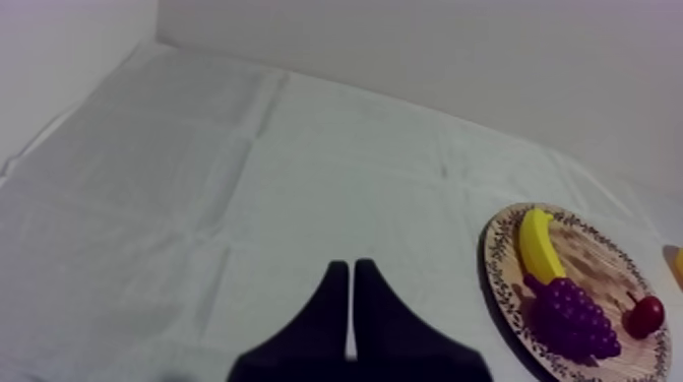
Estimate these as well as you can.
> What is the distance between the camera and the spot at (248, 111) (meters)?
0.529 meters
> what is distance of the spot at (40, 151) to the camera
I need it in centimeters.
36.2 centimeters
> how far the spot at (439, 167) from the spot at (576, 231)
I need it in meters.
0.237 meters
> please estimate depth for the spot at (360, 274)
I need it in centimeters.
11.3 centimeters
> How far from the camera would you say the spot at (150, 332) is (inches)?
10.3 inches
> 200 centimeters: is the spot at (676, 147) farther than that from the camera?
nope
